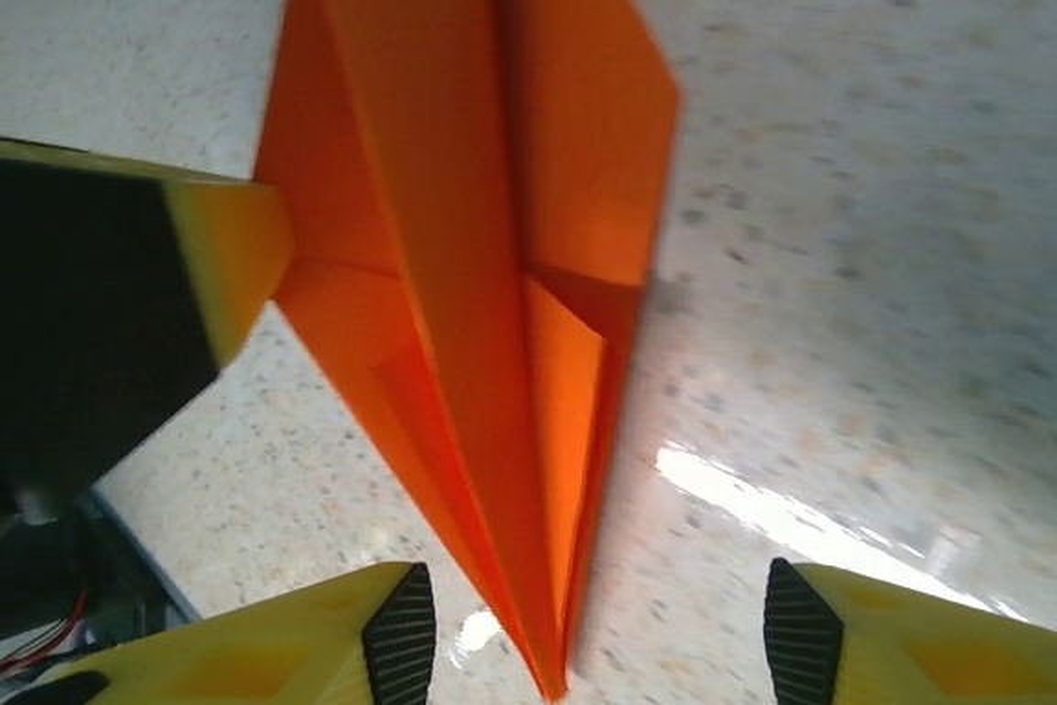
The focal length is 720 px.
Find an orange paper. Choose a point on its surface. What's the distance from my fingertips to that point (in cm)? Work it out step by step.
Where the fingertips would meet: at (600, 597), depth: about 9.3 cm
Orange paper: at (467, 144), depth: about 14.3 cm
Ahead = object depth - fingertip depth = 14.3 - 9.3 = 5.0 cm
Right of the fingertips: about -2.6 cm
Down from the fingertips: about -7.2 cm
Distance = sqrt(ahead^2 + right^2 + down^2) = sqrt(5.0^2 + (-2.6)^2 + (-7.2)^2) = 9.1 cm
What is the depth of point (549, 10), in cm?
15.0
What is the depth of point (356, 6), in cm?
12.3
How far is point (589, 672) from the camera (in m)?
0.170
